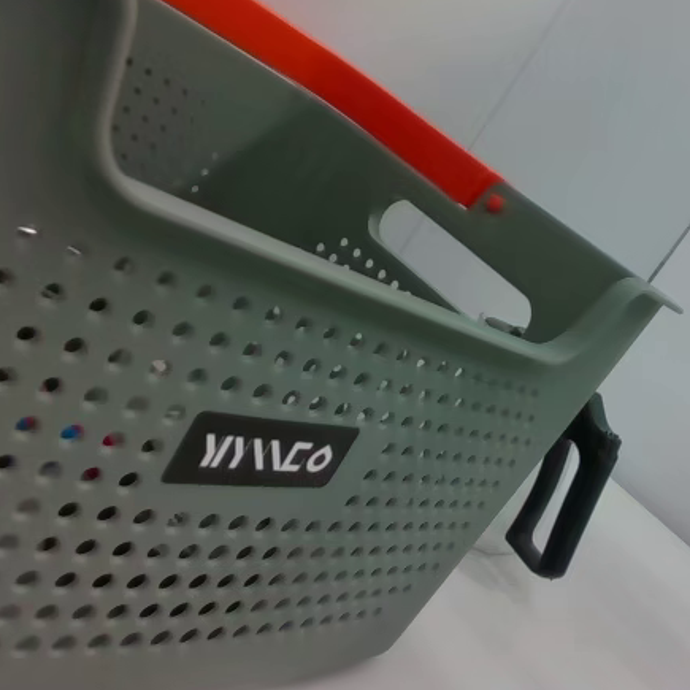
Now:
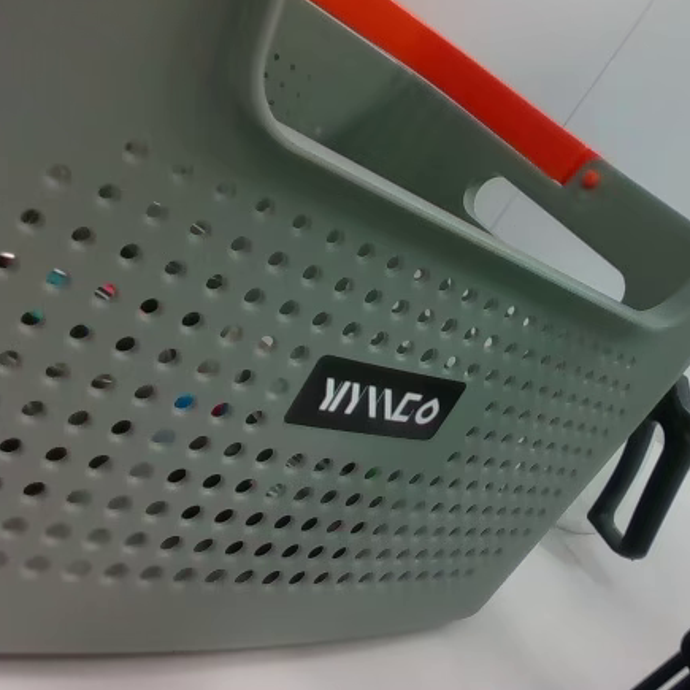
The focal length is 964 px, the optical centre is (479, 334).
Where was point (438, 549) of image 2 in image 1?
[342, 592]
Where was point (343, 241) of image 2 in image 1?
[215, 296]
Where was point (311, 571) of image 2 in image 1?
[204, 628]
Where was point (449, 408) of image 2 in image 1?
[343, 454]
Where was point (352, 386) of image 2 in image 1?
[235, 440]
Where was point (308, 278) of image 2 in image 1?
[178, 335]
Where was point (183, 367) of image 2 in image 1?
[44, 434]
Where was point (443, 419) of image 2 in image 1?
[337, 465]
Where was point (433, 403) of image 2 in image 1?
[326, 450]
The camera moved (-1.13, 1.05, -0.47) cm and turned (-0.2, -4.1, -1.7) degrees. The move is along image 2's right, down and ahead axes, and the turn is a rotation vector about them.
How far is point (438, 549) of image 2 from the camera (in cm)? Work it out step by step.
Same point in image 1: (342, 592)
Lens distortion: small
Corrected for the turn = (342, 592) rotated by (0.2, 4.1, 1.7) degrees = (404, 583)
Shift in x = 404 − 438 = -34 px
Pixels from centre = 404 − 479 = -75 px
Depth = (focal length × move right − pixels from centre × move ahead) / shift = (964 × (-1.13) − (-75) × (-0.47)) / (-34) = (-1089.32 − 35.25) / (-34) = -1124.57 / (-34) = 33.1 cm
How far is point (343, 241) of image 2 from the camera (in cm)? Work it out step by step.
Same point in image 1: (215, 296)
Lens distortion: small
Corrected for the turn = (215, 296) rotated by (0.2, 4.1, 1.7) degrees = (289, 287)
Shift in x = 289 − 343 = -54 px
Pixels from centre = 289 − 479 = -190 px
Depth = (focal length × move right − pixels from centre × move ahead) / shift = (964 × (-1.13) − (-190) × (-0.47)) / (-54) = (-1089.32 − 89.3) / (-54) = -1178.62 / (-54) = 21.8 cm
